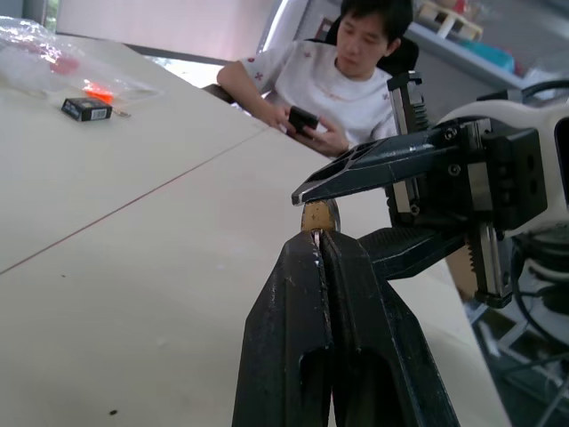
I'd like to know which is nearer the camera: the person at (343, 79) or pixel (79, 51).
Pixel (79, 51).
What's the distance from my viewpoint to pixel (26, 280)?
20.6 centimeters.
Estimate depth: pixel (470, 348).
36.8 centimeters.
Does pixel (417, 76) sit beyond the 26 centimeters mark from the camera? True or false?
False.
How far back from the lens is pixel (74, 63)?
49.6 centimeters.
